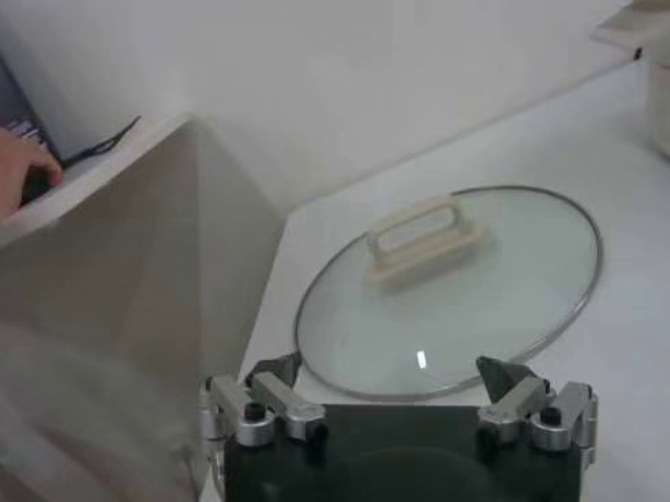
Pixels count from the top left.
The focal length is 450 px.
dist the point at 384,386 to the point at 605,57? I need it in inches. Somewhere around 22.1 in.
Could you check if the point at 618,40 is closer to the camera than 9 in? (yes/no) No
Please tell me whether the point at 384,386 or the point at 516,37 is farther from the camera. The point at 516,37, by depth.
